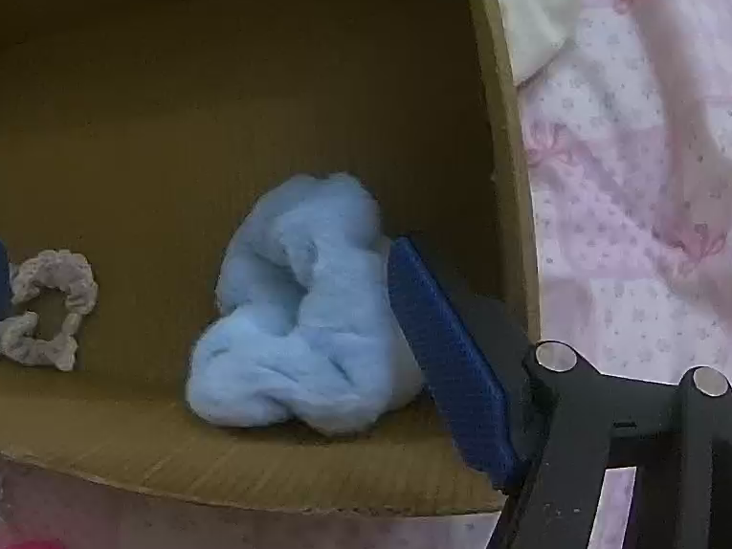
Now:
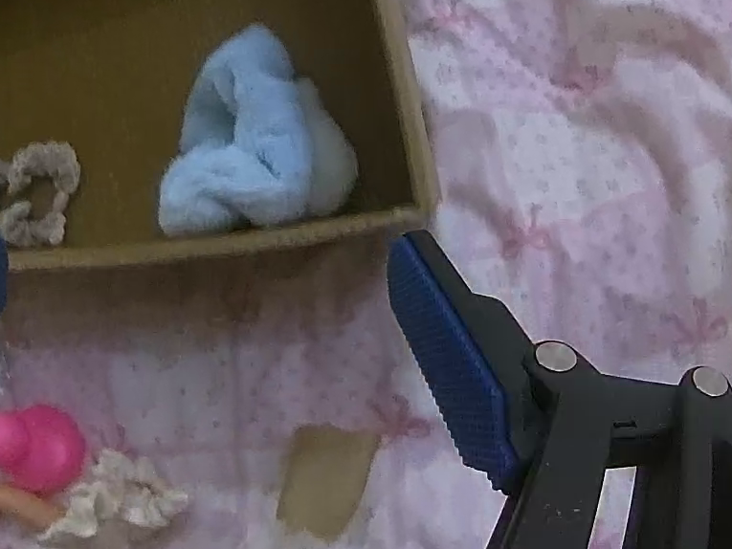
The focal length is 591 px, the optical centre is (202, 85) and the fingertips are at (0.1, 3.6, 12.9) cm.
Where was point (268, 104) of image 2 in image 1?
[353, 292]
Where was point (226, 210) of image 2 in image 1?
[281, 411]
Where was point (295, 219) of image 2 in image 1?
[363, 431]
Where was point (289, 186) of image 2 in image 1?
[366, 401]
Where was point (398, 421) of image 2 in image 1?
out of view
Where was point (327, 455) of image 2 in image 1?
out of view
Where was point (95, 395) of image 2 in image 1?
[100, 544]
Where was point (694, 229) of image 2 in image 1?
out of view
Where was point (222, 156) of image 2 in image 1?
[285, 349]
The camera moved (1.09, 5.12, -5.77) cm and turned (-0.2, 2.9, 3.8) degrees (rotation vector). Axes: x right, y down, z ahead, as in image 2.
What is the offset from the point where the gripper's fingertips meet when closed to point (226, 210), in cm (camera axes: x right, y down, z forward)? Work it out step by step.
Match in image 1: (281, 411)
Lens distortion: too large to triangulate
Depth ≈ 22.2 cm
Right of the camera = (x − centre x) × depth / focal length = (226 − 202) × 22.2 / 591 = 0.9 cm
Down from the camera = (y − centre y) × depth / focal length = (210 − 85) × 22.2 / 591 = 4.7 cm
From the fingertips = (right, down, depth) − fingertips = (0.9, 4.7, 22.2) − (0.1, 3.6, 12.9) = (0.8, 1.1, 9.3) cm
Would closing now pinch that exact spot? no
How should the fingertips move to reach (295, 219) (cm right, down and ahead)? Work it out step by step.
Match in image 1: (363, 431)
Lens distortion: too large to triangulate
Depth ≈ 21.4 cm
Right of the camera ≈ 3.5 cm
Down from the camera ≈ 5.0 cm
From the fingertips = (right, down, depth) − fingertips = (3.5, 5.0, 21.4) − (0.1, 3.6, 12.9) = (3.4, 1.4, 8.5) cm
Would closing now pinch that exact spot? no
